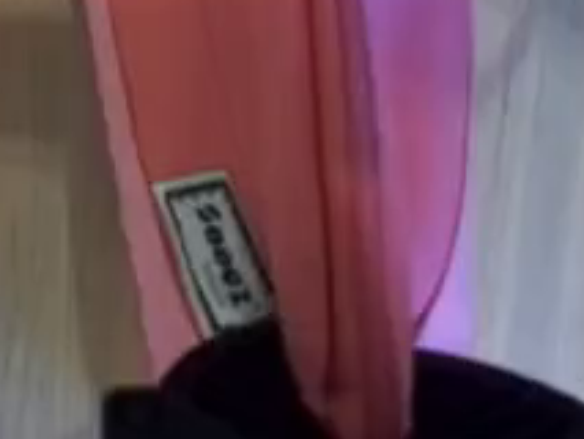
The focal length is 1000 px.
How far back from the lens is the point at x=492, y=135? -> 279 millimeters
Estimate depth: the point at x=541, y=305. -> 285 millimeters
Of the point at x=514, y=160 and the point at x=154, y=80, which is a longer way from the camera? -> The point at x=514, y=160
how far away is the point at x=549, y=83 from the camera in this shot -> 286 millimeters
is the point at x=544, y=97 closer than 400 millimeters to the camera -> Yes
How far into the scene is the point at x=533, y=292, counting from the camera? -> 284 millimeters
What is the true 3D distance from the point at x=154, y=80 to the point at x=541, y=305? -> 134 millimeters
